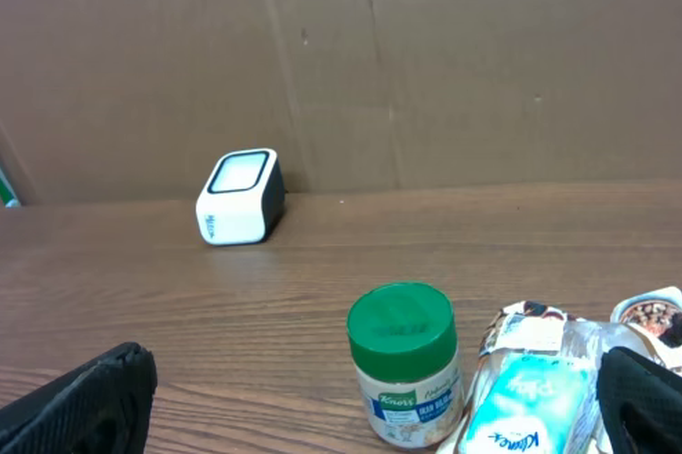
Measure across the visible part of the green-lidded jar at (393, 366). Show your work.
Physical span ~ 5.9 cm
Edge pixels: (357, 371), (458, 358)
Span in pixels = sqrt((458 - 357)**2 + (371 - 358)**2) = 102 px
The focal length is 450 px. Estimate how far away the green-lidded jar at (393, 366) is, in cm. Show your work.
Distance from the camera = focal length * physical span / span in pixels = 450 * 5.9 / 102 = 26.0 cm
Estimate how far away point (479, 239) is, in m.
0.496
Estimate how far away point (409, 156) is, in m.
0.641
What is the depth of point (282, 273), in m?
0.496
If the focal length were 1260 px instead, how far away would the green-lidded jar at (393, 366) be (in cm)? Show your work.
Distance from the camera = focal length * physical span / span in pixels = 1260 * 5.9 / 102 = 72.9 cm
